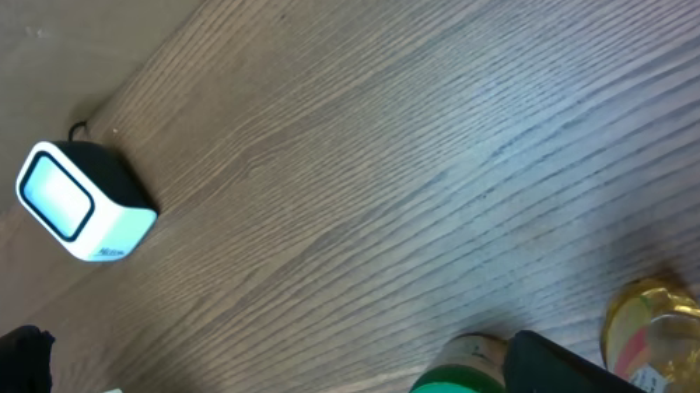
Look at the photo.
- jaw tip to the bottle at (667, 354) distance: 7.9 inches
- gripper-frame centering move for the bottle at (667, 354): right 6.6 inches, down 3.1 inches
